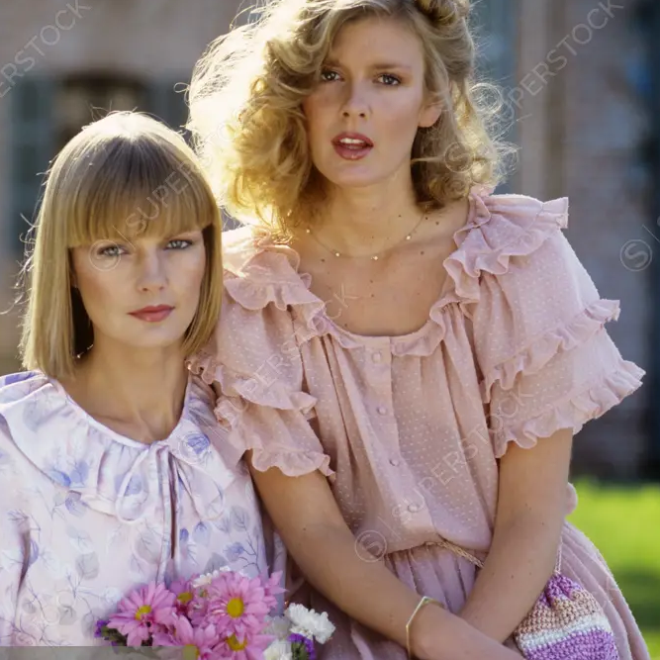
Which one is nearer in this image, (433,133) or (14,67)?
(433,133)

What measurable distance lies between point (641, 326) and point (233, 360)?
28.9ft

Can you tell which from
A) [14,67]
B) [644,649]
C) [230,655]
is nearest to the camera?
[230,655]

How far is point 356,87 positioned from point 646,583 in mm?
5020

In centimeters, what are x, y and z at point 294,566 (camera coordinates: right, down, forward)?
(-8, 50, 327)

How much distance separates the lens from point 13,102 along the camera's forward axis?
12.9m

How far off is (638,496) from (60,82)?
20.1 feet

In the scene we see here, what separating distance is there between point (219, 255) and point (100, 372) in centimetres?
34

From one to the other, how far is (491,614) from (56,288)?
3.48 ft

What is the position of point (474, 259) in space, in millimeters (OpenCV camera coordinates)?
(299, -145, 3212)

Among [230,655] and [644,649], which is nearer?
[230,655]

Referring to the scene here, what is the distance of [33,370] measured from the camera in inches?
121

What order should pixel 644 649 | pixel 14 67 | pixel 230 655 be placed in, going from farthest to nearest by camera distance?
1. pixel 14 67
2. pixel 644 649
3. pixel 230 655

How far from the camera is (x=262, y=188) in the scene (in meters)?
3.38

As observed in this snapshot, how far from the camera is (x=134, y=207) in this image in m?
2.93

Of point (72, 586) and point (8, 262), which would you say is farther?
point (8, 262)

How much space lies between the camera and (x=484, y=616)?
301 cm

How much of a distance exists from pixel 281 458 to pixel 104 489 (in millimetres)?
396

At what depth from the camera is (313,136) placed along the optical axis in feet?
10.8

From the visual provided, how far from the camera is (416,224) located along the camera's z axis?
11.1 ft

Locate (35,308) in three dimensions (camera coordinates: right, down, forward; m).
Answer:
(-0.58, -0.04, 3.02)

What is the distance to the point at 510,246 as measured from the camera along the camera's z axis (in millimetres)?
3228

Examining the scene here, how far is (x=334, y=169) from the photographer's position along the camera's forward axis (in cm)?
323
